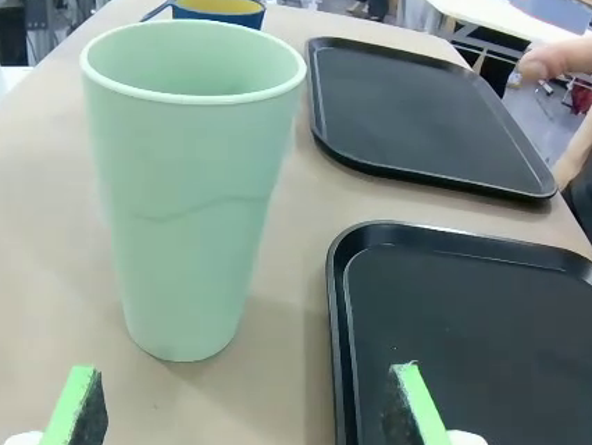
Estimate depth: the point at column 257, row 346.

279 mm.

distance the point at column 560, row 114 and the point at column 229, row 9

3501 mm.

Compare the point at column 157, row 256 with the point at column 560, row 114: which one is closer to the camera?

The point at column 157, row 256.

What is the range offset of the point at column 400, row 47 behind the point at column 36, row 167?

395 mm.

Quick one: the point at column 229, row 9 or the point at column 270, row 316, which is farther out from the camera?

The point at column 229, row 9.

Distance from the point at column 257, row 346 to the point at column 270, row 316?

24 mm.

